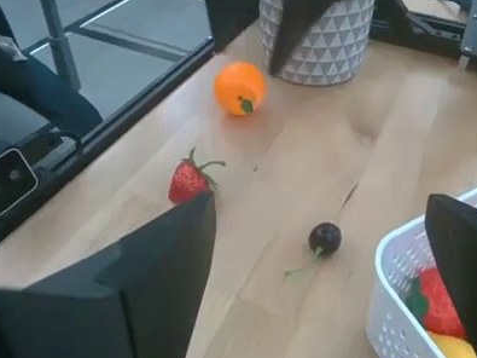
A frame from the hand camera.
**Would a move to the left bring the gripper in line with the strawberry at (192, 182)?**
Yes

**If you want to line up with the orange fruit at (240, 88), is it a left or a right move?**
Left

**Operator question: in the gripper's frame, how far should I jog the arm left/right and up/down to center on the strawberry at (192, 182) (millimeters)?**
84 millimeters to the left, then 79 millimeters down

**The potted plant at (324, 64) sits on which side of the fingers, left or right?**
Right

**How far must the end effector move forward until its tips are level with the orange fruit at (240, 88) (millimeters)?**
297 millimeters

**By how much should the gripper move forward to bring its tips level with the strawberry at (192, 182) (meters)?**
0.197 meters

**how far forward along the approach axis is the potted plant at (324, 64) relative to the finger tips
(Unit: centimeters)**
35.7 centimeters

